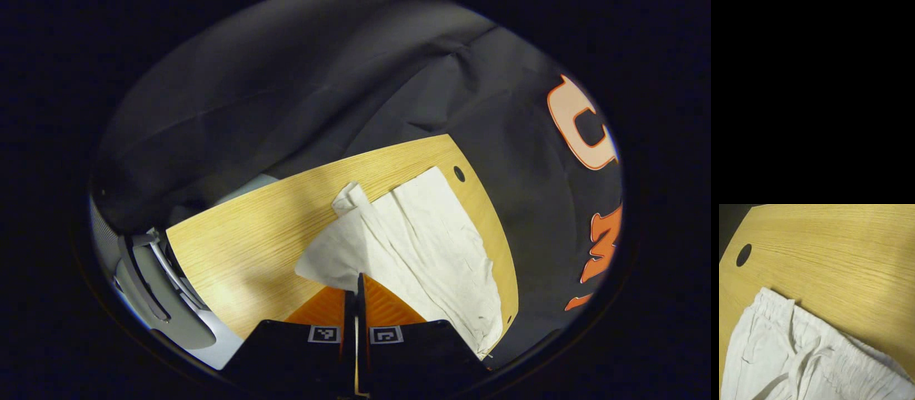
Could you figure out which of the drawstring at [784, 384] and the gathered waistband at [844, 365] is farther away?
A) the drawstring
B) the gathered waistband
Answer: A)
Could you figure out which of pixel [820, 277] and pixel [842, 359] is farther away?
A) pixel [820, 277]
B) pixel [842, 359]
Answer: A)
Could you figure out which of pixel [827, 236] and pixel [874, 273] is farther away?
A) pixel [827, 236]
B) pixel [874, 273]
Answer: A)
Could you figure out which of pixel [816, 257] and pixel [795, 368] is farther away?
A) pixel [795, 368]
B) pixel [816, 257]
Answer: B)
distance camera pixel [851, 240]
A) 8.5 centimeters
B) 14.5 centimeters
C) 24.6 centimeters
D) 41.7 centimeters
Answer: C)
